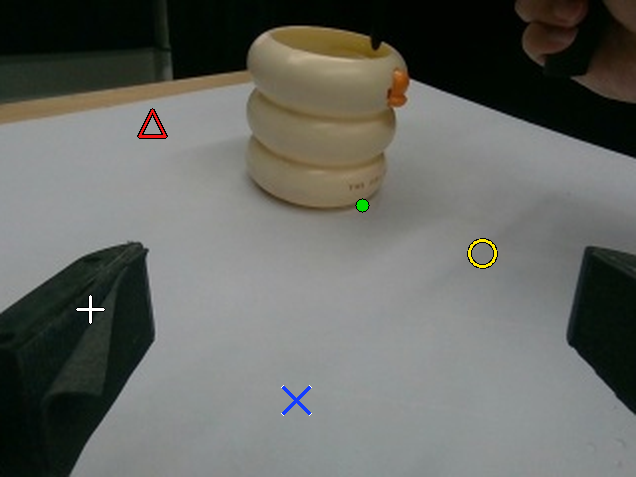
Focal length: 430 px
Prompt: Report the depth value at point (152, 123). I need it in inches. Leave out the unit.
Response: 15.0

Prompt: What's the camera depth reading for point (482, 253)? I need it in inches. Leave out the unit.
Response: 11.2

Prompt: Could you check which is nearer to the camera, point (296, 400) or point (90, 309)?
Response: point (90, 309)

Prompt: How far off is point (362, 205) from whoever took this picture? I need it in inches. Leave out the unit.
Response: 12.2

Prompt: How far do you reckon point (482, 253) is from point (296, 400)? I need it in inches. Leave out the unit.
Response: 6.6

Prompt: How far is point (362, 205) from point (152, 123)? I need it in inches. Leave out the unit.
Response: 8.2

